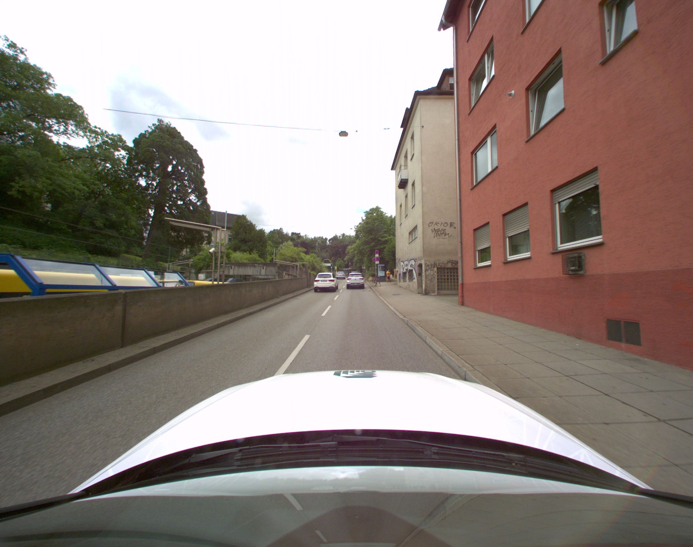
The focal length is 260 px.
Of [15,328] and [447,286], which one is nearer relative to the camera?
[15,328]

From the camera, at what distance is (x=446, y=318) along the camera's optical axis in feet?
25.0

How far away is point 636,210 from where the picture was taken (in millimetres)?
4004

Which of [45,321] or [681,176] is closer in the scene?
[681,176]

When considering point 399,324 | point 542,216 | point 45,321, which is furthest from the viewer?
point 399,324

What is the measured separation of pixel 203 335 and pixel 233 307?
2994 mm

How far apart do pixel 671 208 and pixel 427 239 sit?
41.6 ft

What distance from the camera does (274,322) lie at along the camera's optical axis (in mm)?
8250

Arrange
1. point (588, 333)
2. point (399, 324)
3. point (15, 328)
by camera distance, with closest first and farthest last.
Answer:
point (15, 328) < point (588, 333) < point (399, 324)

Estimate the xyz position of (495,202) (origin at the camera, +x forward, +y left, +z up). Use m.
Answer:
(7.99, -4.43, 2.13)

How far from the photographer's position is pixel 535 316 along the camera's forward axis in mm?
6172

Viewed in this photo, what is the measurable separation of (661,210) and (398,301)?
1001 cm

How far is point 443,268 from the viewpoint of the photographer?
15.8m

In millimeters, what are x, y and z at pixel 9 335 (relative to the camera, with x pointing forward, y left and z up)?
(3316, 4374, -797)

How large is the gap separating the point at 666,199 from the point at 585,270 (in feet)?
5.17

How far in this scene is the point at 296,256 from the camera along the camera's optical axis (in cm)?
2592

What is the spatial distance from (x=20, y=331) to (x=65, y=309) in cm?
57

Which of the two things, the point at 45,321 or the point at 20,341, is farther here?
the point at 45,321

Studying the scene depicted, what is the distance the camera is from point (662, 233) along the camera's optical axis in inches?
144

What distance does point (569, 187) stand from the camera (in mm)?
5355

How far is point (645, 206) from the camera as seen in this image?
3881 millimetres

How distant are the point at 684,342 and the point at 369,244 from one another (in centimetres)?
3525

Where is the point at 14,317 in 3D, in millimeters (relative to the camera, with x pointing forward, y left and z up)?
(3378, 4384, -591)
